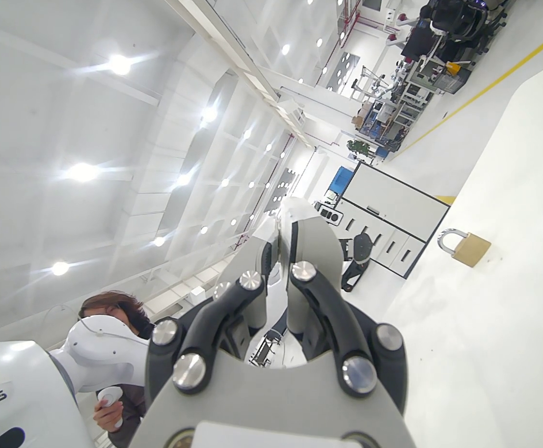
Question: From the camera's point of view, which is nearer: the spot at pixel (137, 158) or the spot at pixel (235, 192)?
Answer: The spot at pixel (137, 158)

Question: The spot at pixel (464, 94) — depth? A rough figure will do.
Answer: 3.3 metres

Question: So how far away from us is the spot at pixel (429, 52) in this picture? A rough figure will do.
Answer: 4.0 metres

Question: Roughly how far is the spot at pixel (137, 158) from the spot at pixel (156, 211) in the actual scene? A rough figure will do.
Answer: 1.2 metres

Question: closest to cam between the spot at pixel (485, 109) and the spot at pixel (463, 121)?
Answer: The spot at pixel (485, 109)

